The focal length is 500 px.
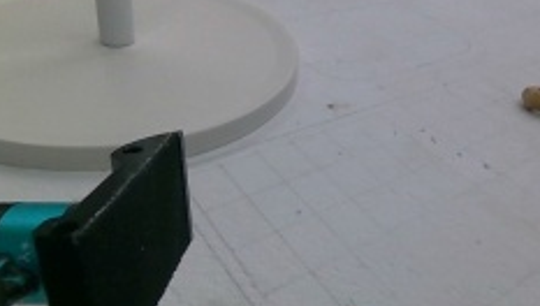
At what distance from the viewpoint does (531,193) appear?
232 mm

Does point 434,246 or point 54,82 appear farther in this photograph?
point 54,82

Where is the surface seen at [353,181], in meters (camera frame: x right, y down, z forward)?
(0.039, 0.013, 0.231)

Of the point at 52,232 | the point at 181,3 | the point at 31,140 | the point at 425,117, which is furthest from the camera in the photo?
the point at 181,3

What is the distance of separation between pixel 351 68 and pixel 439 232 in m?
0.147

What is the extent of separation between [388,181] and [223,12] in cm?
18.2

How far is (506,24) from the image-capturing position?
413 mm

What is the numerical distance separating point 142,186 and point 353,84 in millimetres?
230

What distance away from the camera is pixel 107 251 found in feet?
0.258

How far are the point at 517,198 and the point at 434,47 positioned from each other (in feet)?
0.537

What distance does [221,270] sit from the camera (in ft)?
0.613

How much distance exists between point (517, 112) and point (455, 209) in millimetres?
114

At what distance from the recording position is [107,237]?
0.079m

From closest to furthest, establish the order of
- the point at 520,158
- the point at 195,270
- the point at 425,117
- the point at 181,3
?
the point at 195,270, the point at 520,158, the point at 425,117, the point at 181,3

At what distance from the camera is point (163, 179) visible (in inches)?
3.97

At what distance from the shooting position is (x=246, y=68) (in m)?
0.289

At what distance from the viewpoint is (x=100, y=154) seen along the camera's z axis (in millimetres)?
223

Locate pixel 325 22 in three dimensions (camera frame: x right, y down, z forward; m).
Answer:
(0.043, -0.100, 0.380)

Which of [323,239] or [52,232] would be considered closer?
[52,232]

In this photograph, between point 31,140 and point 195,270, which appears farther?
point 31,140

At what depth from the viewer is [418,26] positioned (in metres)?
0.388

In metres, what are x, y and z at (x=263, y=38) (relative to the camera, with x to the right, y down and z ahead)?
(-0.004, -0.073, 0.323)

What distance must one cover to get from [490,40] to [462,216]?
0.222 meters
